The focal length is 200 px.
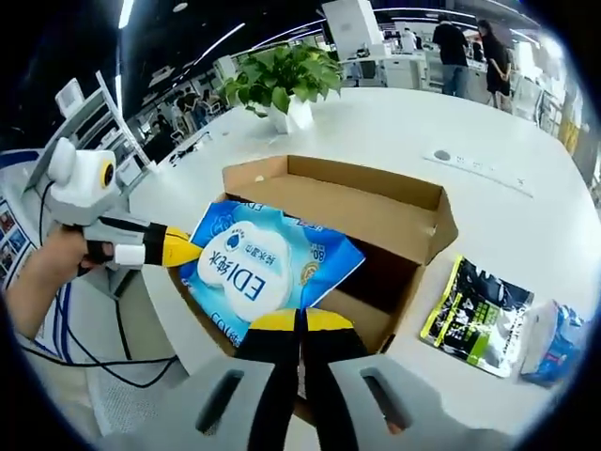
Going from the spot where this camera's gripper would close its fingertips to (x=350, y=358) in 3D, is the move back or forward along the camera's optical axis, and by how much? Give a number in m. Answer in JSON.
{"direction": "back", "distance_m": 0.067}

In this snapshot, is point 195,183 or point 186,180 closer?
point 195,183

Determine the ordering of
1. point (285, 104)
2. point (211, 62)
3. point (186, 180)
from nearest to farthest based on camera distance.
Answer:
point (285, 104), point (186, 180), point (211, 62)

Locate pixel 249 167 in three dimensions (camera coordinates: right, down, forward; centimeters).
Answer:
(-9.0, -9.5, 33.1)

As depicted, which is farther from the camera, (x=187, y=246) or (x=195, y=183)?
(x=195, y=183)

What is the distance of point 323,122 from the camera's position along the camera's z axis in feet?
1.948

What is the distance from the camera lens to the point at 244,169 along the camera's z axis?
1.066 ft

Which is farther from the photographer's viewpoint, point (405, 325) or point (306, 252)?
point (405, 325)

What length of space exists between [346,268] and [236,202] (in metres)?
0.135

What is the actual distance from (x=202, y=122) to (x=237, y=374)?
19.984 feet

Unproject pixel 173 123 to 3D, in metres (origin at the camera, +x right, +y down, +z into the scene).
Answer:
(-3.685, -2.847, 4.335)

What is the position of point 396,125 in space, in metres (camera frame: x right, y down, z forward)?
(0.272, -0.272, 0.464)

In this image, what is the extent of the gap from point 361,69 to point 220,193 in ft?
14.659

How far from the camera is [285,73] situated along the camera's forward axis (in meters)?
0.428

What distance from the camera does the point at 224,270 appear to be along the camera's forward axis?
0.512 ft

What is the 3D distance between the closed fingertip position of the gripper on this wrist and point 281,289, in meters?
0.026

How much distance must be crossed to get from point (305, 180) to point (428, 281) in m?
0.265

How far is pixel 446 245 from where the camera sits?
0.400ft

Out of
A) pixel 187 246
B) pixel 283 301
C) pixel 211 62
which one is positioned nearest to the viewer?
pixel 283 301

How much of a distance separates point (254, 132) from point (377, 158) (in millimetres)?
557

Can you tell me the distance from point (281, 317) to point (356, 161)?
37.7 centimetres

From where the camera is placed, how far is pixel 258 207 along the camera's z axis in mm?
179

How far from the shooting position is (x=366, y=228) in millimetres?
193

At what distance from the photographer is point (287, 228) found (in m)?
0.153

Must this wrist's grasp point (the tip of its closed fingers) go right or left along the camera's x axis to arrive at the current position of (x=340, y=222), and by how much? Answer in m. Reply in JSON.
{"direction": "right", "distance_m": 0.031}

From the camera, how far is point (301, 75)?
0.442 meters

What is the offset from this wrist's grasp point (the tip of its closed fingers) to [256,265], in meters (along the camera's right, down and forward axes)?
(-0.045, -0.022, 0.019)
